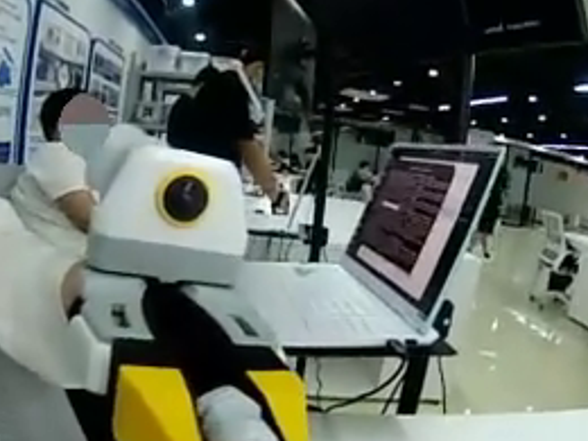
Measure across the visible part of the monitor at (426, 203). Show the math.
Actual size: about 22.3 cm
Edge pixels: (388, 287), (453, 145)
Size in pixels = sqrt((453 - 388)^2 + (287 - 145)^2) = 156 px
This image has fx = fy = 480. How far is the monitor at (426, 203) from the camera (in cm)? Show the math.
Distance from the camera = focal length * actual size / size in pixels = 480 * 22.3 / 156 = 68.6 cm
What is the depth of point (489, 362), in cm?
271.0
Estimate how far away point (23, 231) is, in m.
0.298
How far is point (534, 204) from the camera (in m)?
4.875
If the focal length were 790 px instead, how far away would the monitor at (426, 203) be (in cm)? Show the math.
Distance from the camera = focal length * actual size / size in pixels = 790 * 22.3 / 156 = 112.9 cm
